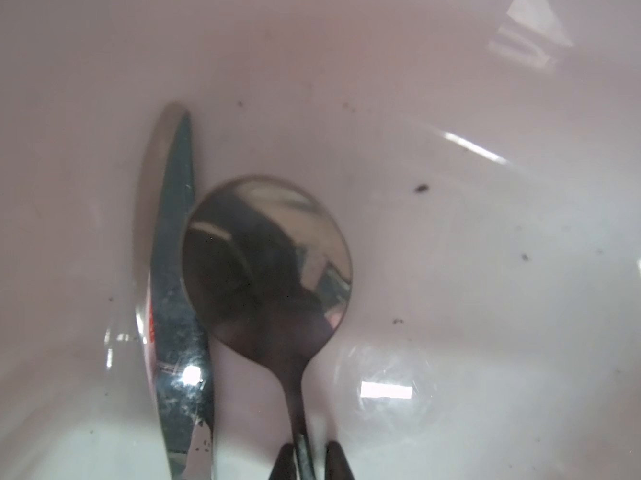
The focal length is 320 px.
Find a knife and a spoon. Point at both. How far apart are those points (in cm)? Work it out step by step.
Knife: pixel (174, 338), depth ~ 7.8 cm
Spoon: pixel (267, 310), depth ~ 7.5 cm
Difference in the image plane ~ 2.4 cm
Depth difference = 7.8 - 7.5 = 0.3 cm
Total distance = sqrt(difference in the image plane**2 + depth difference**2) = sqrt(2.4**2 + 0.3**2) = 2.4 cm
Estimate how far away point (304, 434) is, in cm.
9.0
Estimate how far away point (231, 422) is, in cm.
9.0
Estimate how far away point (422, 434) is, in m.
0.10
